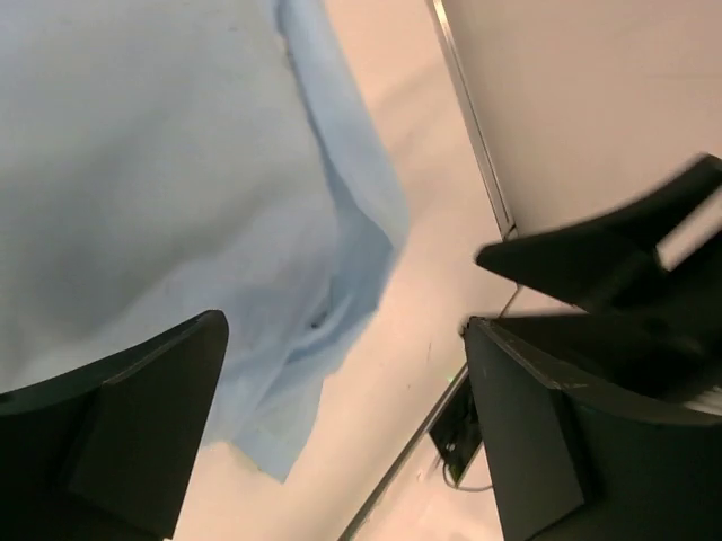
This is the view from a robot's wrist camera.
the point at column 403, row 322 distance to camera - 54 cm
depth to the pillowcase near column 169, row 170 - 33 cm
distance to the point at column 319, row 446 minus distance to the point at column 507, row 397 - 35 cm
